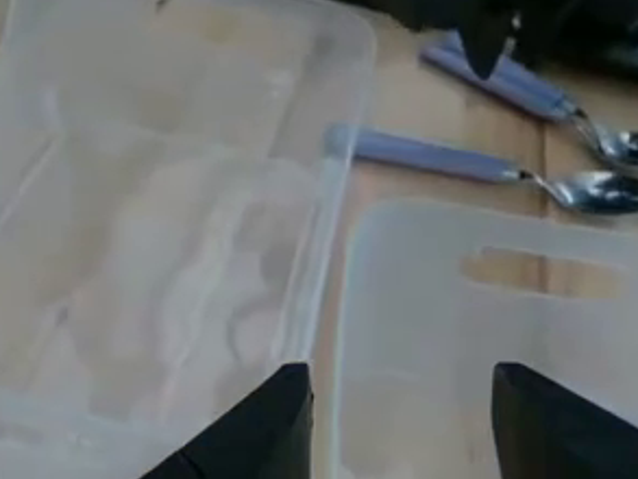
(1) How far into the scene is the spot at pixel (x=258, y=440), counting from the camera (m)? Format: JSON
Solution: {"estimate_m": 0.076}
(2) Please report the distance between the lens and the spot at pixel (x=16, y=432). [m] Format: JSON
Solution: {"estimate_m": 0.234}
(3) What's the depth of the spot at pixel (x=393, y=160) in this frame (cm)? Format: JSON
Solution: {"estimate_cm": 36.3}
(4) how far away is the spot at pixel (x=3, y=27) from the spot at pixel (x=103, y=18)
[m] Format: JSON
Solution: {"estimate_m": 0.052}
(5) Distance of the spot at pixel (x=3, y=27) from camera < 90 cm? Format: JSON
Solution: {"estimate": true}
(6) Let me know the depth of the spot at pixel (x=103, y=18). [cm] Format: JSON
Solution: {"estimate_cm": 40.5}
